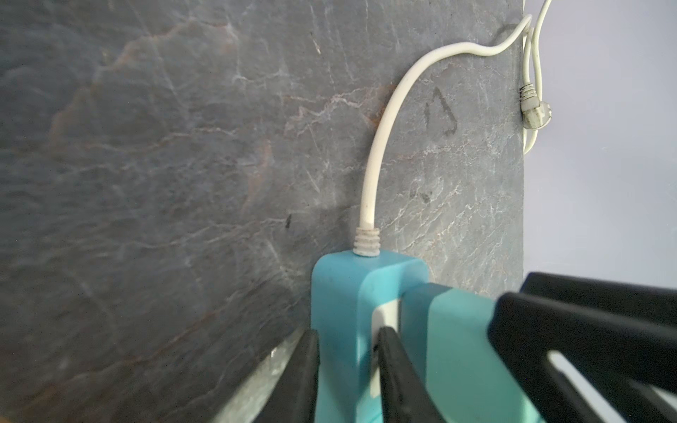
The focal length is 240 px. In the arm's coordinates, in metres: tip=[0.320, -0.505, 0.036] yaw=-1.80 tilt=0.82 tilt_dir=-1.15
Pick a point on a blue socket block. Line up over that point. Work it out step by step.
Blue socket block: at (341, 293)
Going straight down, the gripper lands at: (340, 345)
Gap right in the image: about 0.000 m
Gap up in the image: about 0.019 m
Image right, in the arm's axes = (cos(yaw), sin(yaw)) = (cos(-1.80), sin(-1.80)) = (-0.227, -0.974)
Image up, in the arm's axes = (-sin(yaw), cos(yaw)) = (0.974, -0.227)
Move = gap right * image right + gap up * image up = 0.000 * (-0.227, -0.974) + 0.019 * (0.974, -0.227) = (0.019, -0.004) m
Target = tip + move = (0.320, -0.505) + (0.019, -0.004) = (0.339, -0.509) m
Distance to move = sqrt(0.019^2 + (-0.004)^2) = 0.019 m
Already lined up (within 0.02 m)? 0.019 < 0.02, so yes
